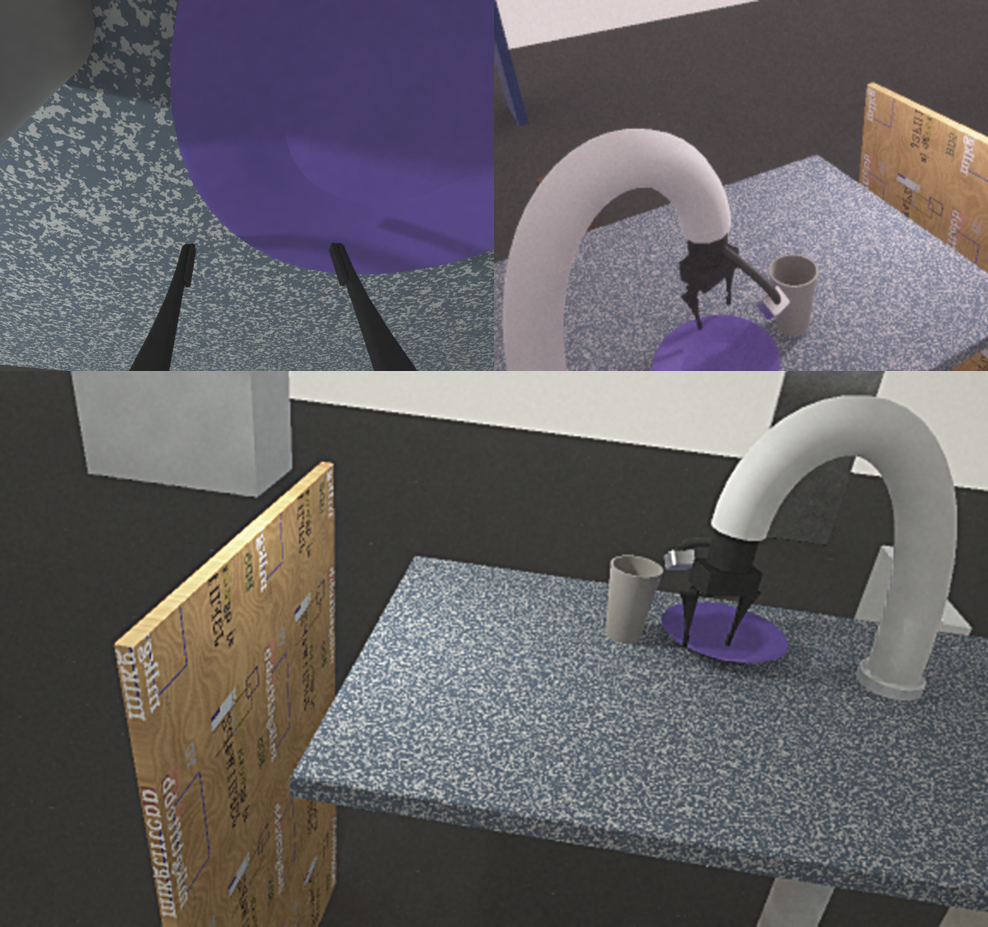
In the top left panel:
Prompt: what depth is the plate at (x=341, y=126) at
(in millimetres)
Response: 111

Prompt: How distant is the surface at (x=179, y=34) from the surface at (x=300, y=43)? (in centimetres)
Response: 4.1

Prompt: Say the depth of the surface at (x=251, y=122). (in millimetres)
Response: 103

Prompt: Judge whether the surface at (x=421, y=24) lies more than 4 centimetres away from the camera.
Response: Yes.

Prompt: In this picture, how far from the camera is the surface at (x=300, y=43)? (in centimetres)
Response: 8.9

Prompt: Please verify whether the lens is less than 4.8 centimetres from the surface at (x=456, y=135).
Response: No.

